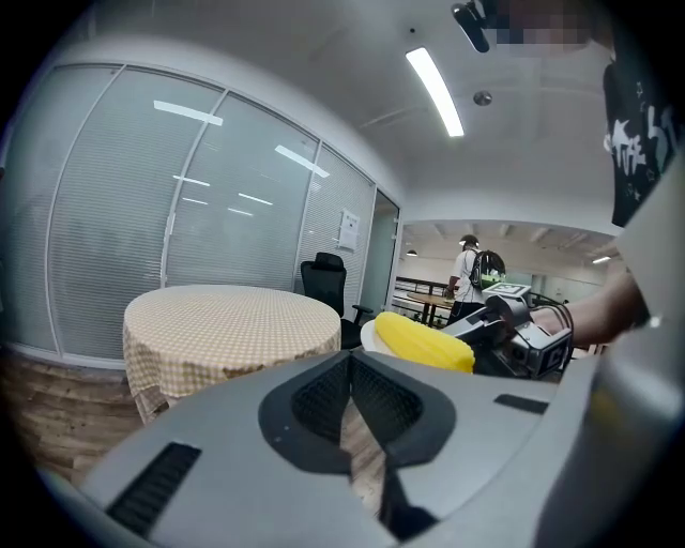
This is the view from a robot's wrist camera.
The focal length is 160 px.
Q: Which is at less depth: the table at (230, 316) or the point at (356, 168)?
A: Closer: the table at (230, 316)
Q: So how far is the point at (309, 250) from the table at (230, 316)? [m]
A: Estimated: 1.16 meters.
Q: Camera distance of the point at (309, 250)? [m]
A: Roughly 1.63 meters from the viewpoint.
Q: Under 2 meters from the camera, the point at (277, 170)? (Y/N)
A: Y
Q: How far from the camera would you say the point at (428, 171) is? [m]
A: Estimated at 2.66 meters.
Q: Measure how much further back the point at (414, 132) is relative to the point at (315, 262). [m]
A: The gap is 0.59 meters.
